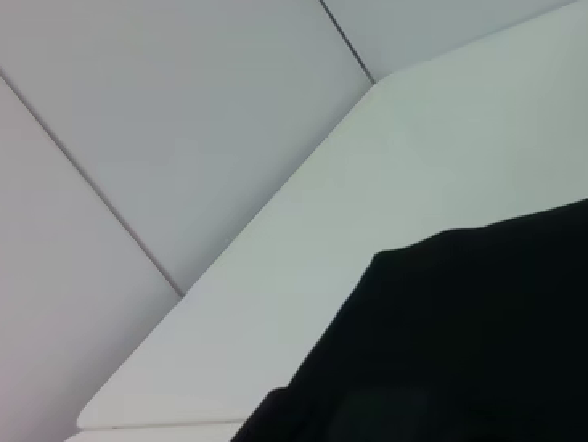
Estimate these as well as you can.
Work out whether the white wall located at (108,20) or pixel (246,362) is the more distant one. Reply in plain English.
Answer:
Between the white wall located at (108,20) and pixel (246,362), the object deeper in the scene is the white wall located at (108,20).
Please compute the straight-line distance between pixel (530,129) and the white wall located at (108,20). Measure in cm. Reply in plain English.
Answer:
The Euclidean distance from pixel (530,129) to the white wall located at (108,20) measures 44.6 cm.
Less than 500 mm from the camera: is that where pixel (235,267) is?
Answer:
No
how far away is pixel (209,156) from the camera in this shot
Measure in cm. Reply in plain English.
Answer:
Pixel (209,156) sits 104.6 cm from the camera.
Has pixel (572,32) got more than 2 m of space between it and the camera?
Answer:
No
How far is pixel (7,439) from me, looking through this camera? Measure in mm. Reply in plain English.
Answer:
From the lens, pixel (7,439) is about 891 mm away.
